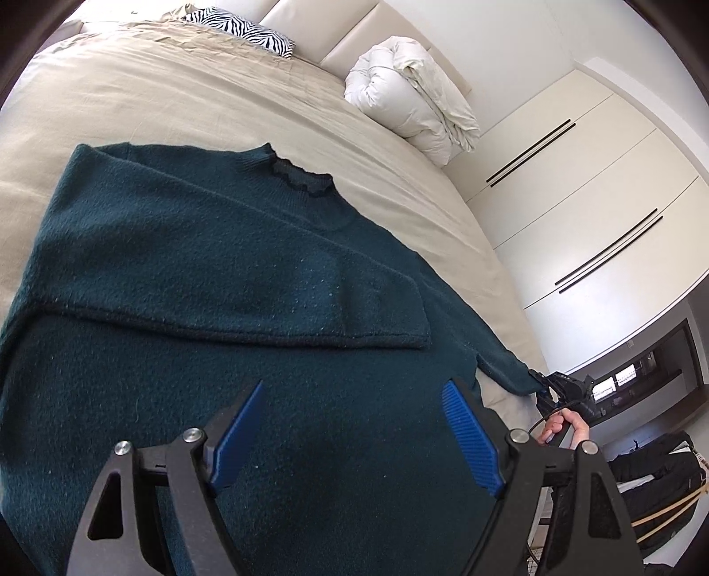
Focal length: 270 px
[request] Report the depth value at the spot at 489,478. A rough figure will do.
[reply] 0.06 m
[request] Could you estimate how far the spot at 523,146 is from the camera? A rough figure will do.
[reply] 1.58 m
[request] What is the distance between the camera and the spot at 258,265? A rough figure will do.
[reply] 0.19 m
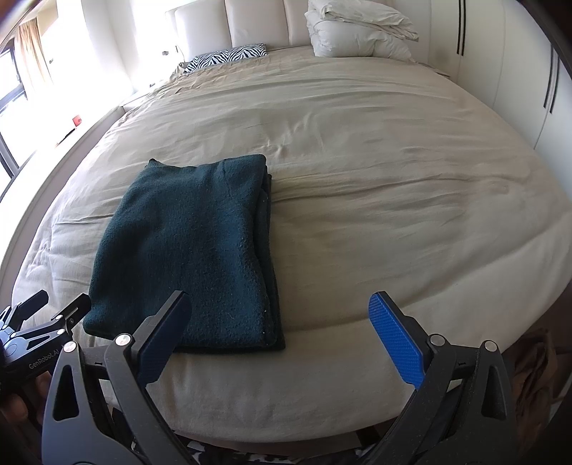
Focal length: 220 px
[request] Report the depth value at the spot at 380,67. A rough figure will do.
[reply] 0.78 m
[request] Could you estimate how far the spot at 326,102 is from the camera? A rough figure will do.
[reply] 0.51 m
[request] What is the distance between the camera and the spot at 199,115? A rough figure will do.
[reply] 0.56 m
